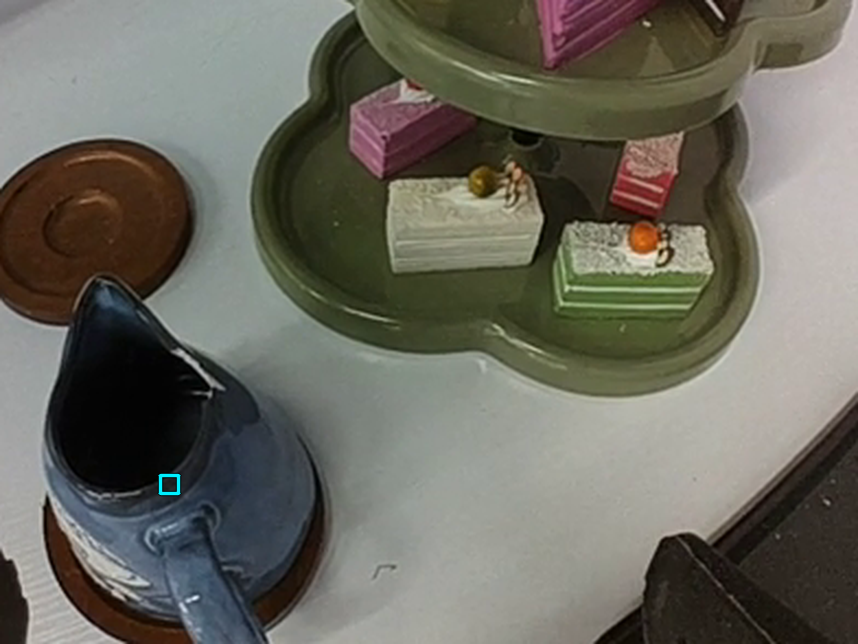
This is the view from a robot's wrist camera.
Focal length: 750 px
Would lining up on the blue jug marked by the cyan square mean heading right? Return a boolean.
False
